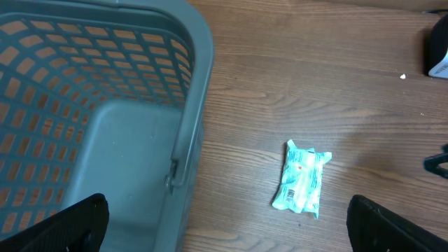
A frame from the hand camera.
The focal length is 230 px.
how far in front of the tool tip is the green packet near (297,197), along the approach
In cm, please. About 23.5 cm.
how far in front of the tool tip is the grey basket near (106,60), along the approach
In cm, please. About 25.5 cm.
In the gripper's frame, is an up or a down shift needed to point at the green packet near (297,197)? Down.
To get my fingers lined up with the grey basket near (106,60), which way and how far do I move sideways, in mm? Left: 167 mm.
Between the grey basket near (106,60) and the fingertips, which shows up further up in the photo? The grey basket near (106,60).
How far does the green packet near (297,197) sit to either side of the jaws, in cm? Right: 12.8 cm.
